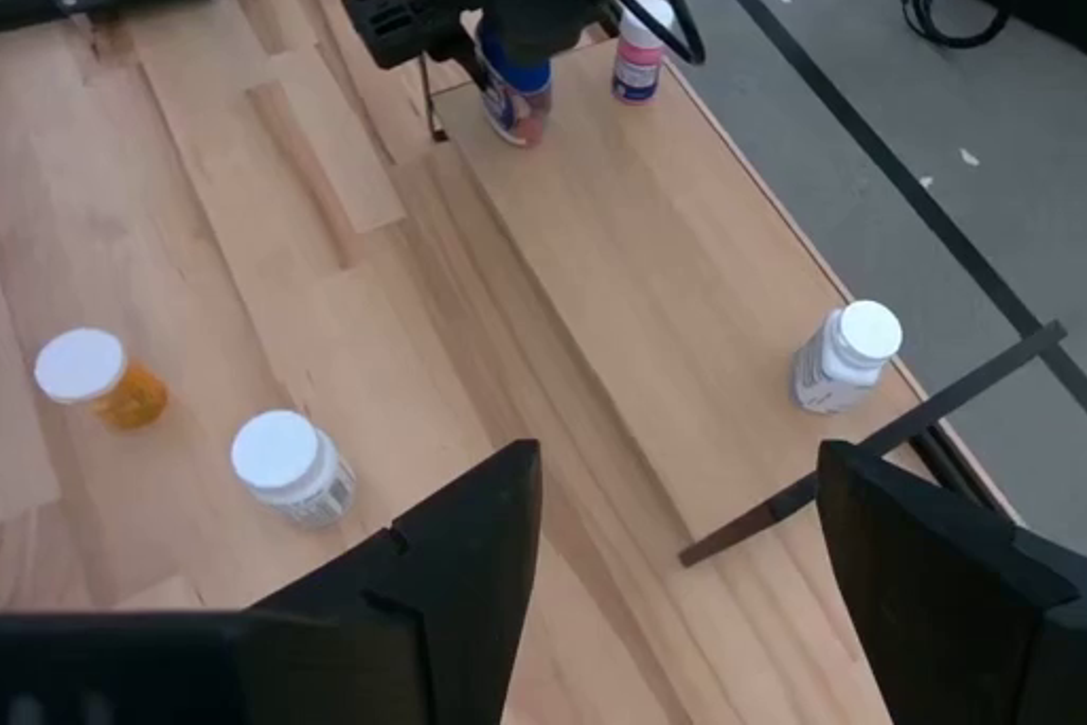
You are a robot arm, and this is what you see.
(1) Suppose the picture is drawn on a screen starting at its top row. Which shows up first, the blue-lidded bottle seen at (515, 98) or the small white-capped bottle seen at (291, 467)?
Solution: The blue-lidded bottle
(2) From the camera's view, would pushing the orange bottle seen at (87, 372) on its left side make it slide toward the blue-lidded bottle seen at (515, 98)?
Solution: Yes
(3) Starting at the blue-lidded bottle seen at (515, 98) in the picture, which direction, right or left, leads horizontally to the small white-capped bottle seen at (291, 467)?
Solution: Left
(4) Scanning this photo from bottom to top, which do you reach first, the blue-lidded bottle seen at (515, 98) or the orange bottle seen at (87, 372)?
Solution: The orange bottle
